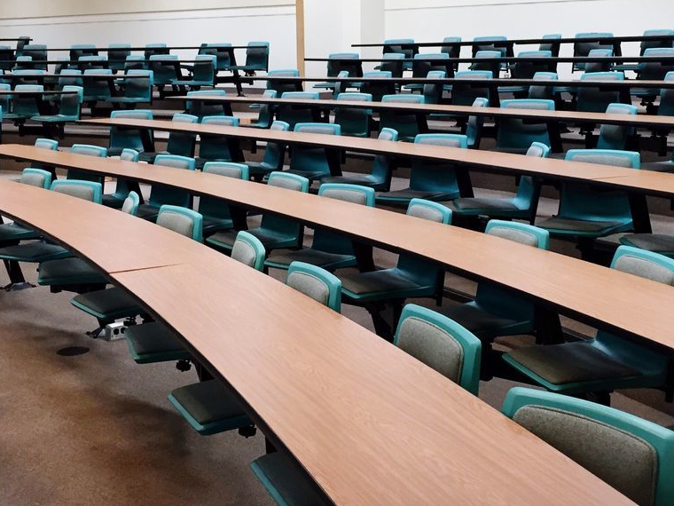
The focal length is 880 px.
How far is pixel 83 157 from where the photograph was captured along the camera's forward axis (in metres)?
6.47

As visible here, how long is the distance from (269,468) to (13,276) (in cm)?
385

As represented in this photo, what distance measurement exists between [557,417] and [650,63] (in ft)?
23.7

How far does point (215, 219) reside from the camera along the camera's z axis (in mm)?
5601

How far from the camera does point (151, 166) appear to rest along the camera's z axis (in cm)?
599

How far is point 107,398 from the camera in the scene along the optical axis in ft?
13.2

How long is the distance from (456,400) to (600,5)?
1059cm

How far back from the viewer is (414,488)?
173 cm

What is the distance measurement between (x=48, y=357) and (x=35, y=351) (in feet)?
0.44

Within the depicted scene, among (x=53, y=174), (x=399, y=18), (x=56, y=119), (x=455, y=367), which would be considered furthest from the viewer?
(x=399, y=18)

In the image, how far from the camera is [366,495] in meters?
1.70

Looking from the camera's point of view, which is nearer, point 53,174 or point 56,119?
point 53,174

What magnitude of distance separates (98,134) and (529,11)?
6147 millimetres

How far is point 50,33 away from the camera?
19024 mm

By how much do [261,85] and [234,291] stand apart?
12.0 m

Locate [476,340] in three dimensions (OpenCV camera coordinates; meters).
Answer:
(0.38, 0.23, 2.39)

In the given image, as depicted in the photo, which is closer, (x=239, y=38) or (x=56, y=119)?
(x=56, y=119)

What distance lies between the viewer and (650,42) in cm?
911

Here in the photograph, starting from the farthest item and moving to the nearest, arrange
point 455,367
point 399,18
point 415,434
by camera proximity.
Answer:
point 399,18 > point 455,367 > point 415,434

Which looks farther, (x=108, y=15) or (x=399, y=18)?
(x=108, y=15)

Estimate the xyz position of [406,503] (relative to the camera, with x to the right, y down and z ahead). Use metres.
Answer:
(0.13, 0.46, 1.67)

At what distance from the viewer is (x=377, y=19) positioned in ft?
45.6

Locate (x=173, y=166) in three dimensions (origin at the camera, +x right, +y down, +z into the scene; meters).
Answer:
(-1.13, -0.60, 6.11)
